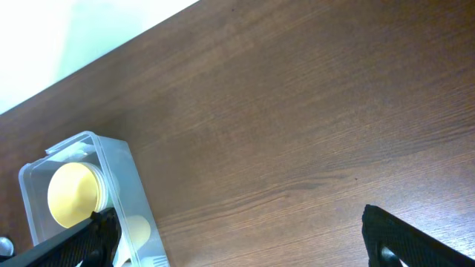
if the hand moves 18 inches straight ahead, does it still fall short of the container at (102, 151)
no
If I wanted my jaws lined up with the container, how far would I slide sideways? Answer in a sentence.
Seen from the wrist camera, the container is offset from the fingertips by 9.1 inches to the left.
